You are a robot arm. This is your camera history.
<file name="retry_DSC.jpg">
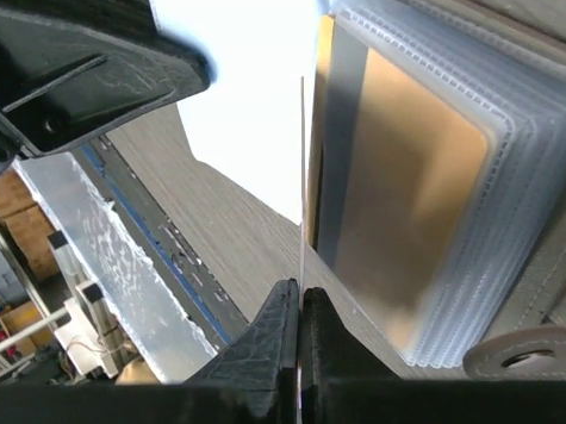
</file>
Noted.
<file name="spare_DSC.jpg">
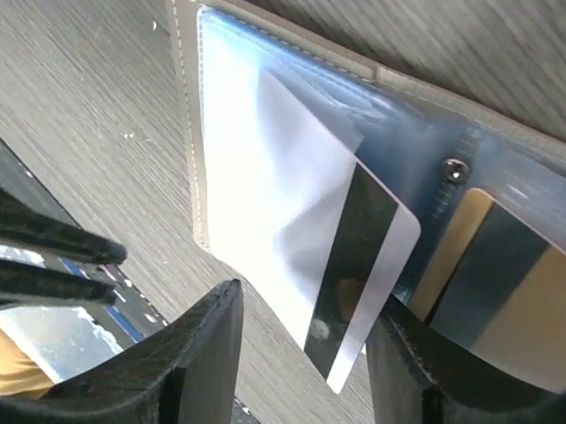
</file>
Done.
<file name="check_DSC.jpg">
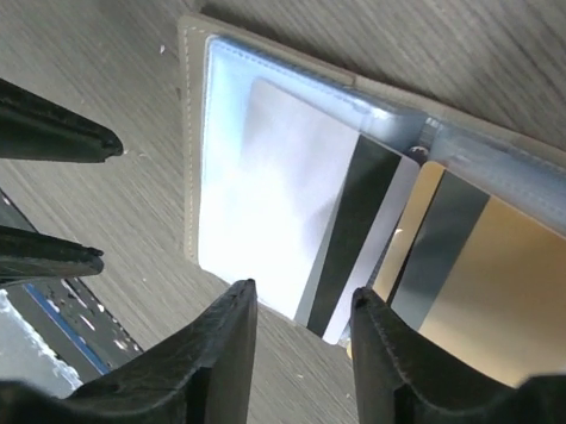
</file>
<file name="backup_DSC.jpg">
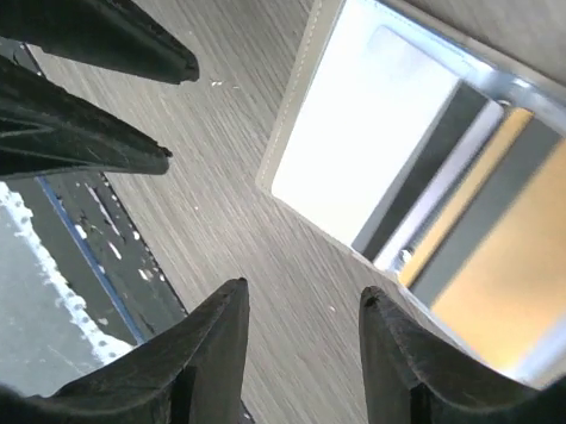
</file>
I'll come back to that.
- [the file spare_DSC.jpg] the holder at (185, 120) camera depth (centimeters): 15
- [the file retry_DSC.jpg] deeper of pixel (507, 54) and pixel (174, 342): pixel (174, 342)
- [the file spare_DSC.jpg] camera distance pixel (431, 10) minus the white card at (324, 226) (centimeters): -3
